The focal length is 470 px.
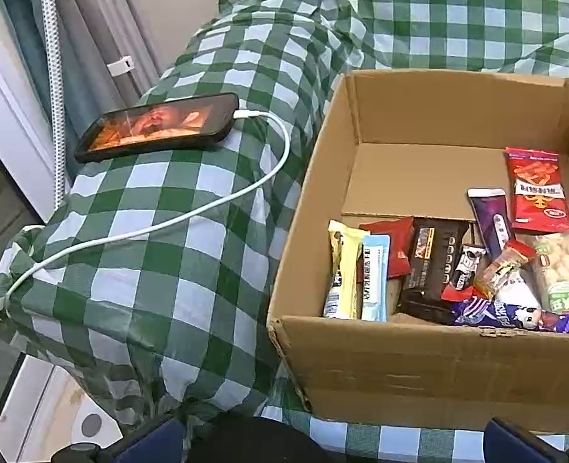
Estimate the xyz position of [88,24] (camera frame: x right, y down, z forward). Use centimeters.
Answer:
(-38.2, -41.0, 77.6)

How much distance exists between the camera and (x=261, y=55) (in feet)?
1.817

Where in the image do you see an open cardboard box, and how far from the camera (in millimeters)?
(480, 384), 276 millimeters

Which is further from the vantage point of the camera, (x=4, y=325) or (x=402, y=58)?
(x=402, y=58)

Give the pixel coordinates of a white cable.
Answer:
[151,229]

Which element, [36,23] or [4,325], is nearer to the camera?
[4,325]

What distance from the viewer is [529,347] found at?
0.778 ft

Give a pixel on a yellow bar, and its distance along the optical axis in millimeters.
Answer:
(340, 274), 390 millimeters

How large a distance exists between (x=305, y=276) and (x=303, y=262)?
11 mm

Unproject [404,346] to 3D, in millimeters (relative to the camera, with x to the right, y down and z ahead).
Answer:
(72, 68, 265)

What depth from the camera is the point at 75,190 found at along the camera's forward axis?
0.388m

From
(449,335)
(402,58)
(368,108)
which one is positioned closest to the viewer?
(449,335)

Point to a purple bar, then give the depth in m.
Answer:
(490, 215), 0.425 m

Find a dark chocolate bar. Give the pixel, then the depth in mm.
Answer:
[434,268], 391 mm

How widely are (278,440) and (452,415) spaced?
13.8cm

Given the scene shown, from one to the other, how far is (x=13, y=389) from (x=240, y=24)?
925 mm

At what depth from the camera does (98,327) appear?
0.293 m

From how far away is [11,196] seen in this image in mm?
1201

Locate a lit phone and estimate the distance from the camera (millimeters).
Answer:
(156, 128), 422 millimeters

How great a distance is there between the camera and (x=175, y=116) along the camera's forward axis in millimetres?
430

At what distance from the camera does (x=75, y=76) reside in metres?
0.811

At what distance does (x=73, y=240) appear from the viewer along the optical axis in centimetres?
33.1

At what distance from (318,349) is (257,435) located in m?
0.108
